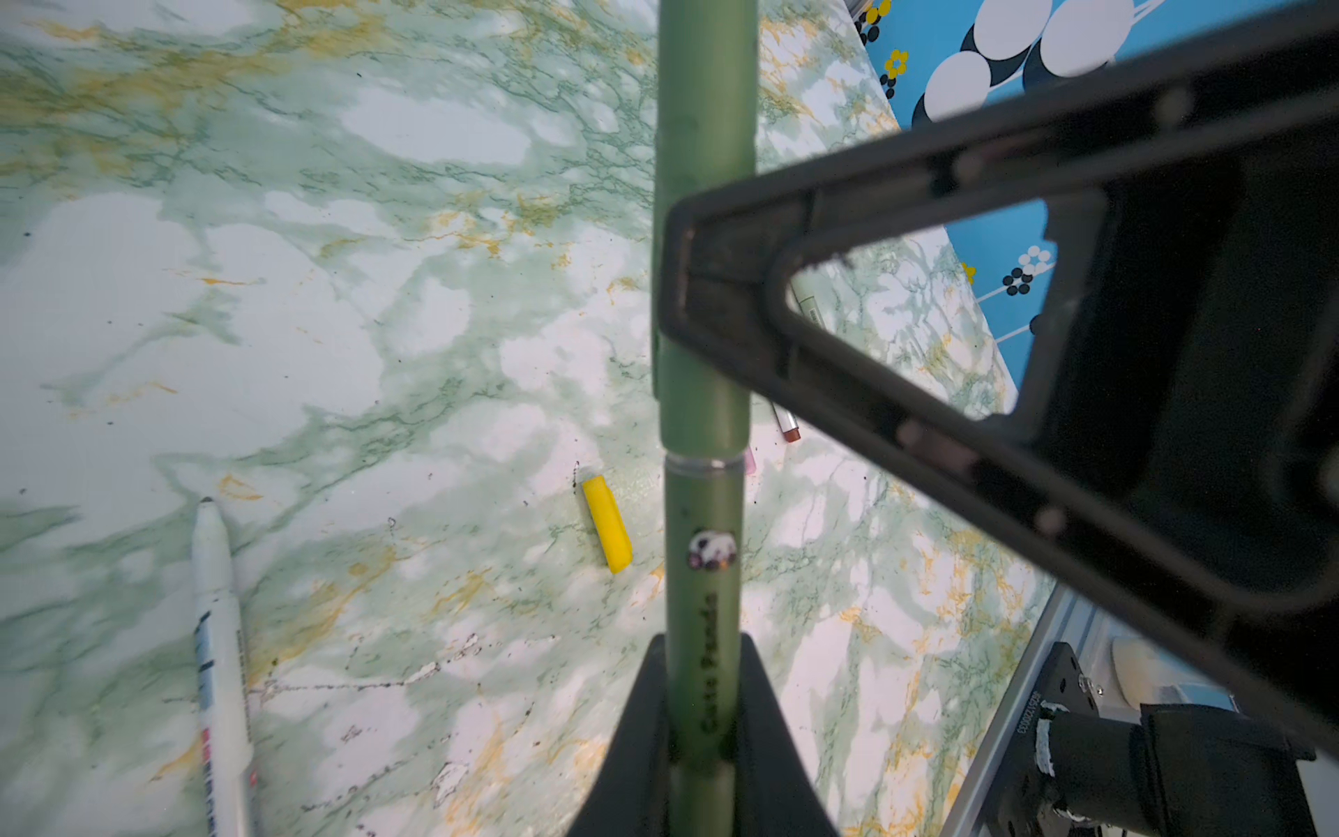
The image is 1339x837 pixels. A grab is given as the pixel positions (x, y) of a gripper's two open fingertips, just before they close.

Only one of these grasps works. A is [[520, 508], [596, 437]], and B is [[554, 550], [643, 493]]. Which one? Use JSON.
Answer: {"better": "B", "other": "misses"}

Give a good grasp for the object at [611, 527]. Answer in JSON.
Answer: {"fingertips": [[571, 541], [633, 508]]}

